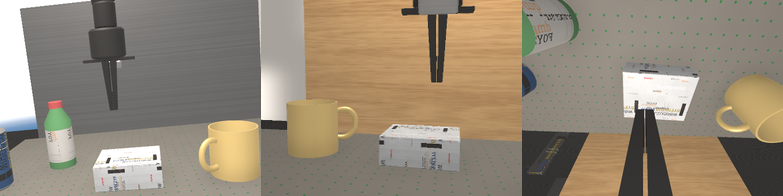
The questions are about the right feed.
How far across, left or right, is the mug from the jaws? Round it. My estimate is 17 cm right.
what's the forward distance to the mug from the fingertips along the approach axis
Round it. About 5 cm.
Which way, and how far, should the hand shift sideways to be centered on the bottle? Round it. 10 cm left, approximately.
